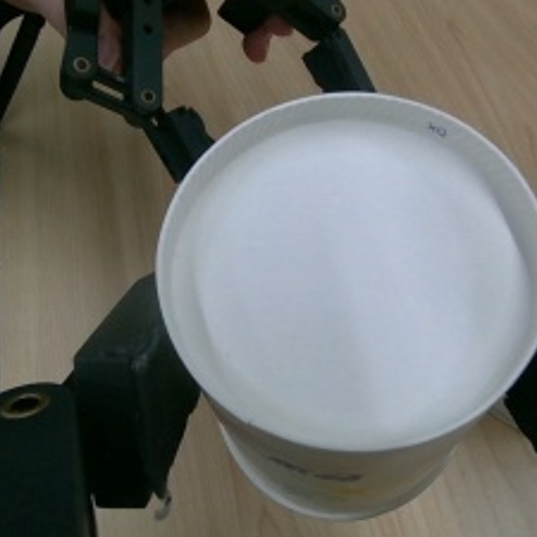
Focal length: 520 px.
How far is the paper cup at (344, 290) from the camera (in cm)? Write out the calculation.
Physical span ≈ 5.5 cm
Edge pixels: (194, 167), (485, 406)
Apparent span = √((485 - 194)² + (406 - 167)²) = 377 px
Distance = focal length · physical span / apparent span = 520 · 5.5 / 377 = 7.6 cm
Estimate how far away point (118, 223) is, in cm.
32.9
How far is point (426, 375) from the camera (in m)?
0.071
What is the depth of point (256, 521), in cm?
24.1
